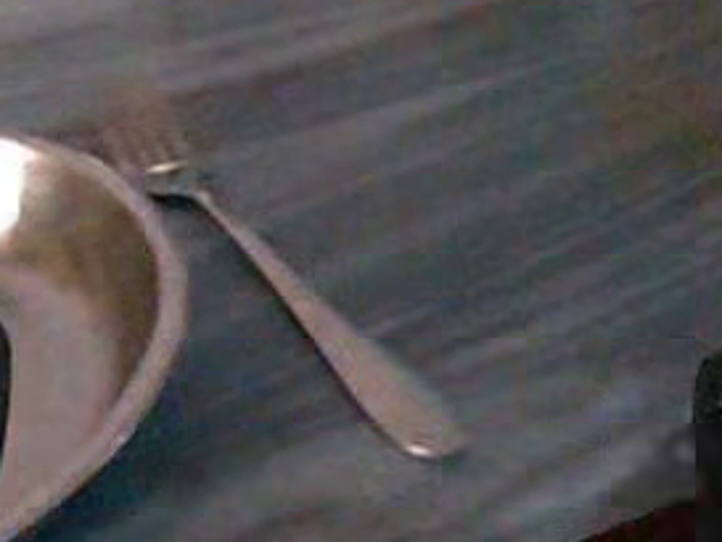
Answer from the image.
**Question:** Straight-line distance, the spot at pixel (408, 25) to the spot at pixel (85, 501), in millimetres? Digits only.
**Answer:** 243

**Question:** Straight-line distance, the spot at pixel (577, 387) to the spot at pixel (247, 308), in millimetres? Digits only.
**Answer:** 78

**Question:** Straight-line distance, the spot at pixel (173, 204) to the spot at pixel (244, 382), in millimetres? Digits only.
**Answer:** 76

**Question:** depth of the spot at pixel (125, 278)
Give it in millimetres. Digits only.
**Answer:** 234

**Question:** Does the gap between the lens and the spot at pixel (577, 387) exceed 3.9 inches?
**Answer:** yes

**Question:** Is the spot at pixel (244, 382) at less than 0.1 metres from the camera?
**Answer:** no

